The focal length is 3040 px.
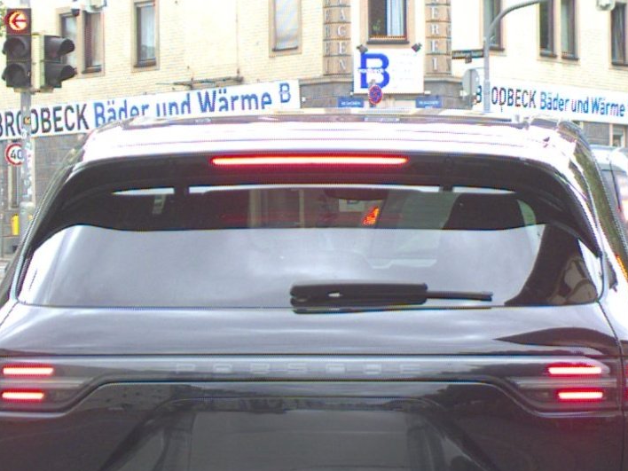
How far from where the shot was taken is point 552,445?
6.58 meters

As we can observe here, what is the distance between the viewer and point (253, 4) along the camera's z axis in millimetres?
73348

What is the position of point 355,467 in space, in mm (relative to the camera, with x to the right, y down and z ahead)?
(89, 495, 6544)

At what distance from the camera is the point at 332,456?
654 cm

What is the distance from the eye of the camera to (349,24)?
231 feet

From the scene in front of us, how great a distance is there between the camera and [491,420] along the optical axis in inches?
257

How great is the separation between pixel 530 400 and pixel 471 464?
0.19 metres

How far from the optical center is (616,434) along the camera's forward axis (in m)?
6.60

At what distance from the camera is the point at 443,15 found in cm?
7004

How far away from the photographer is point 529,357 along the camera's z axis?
21.6ft

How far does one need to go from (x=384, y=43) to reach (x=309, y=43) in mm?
2366

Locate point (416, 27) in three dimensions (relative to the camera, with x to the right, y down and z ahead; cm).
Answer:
(238, -477, 7032)

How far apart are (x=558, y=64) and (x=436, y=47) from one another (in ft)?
15.9

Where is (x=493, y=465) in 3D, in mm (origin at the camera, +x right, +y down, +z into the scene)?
(389, 493, 6574)

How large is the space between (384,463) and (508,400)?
0.31 meters

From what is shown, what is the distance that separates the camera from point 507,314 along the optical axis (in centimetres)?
661
